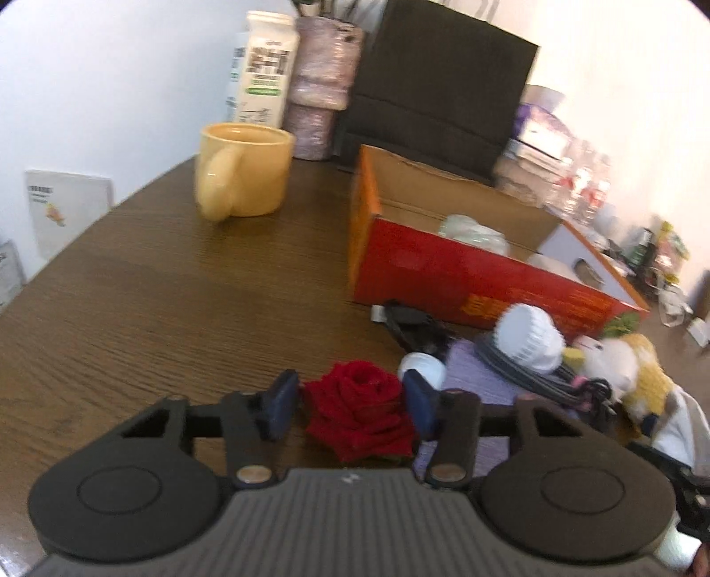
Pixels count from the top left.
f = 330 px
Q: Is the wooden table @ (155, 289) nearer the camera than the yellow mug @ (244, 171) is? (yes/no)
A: yes
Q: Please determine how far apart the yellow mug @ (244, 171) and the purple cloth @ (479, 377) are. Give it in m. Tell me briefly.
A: As the crow flies, the yellow mug @ (244, 171) to the purple cloth @ (479, 377) is 0.255 metres.
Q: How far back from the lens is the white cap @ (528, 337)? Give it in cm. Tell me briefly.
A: Along the camera's viewing axis, the white cap @ (528, 337) is 18.4 centimetres out.
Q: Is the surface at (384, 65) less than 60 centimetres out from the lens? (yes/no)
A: yes
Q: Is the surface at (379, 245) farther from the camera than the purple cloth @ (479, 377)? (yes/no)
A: yes
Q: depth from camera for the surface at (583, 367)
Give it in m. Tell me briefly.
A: The surface at (583, 367) has a depth from the camera of 0.207 metres.
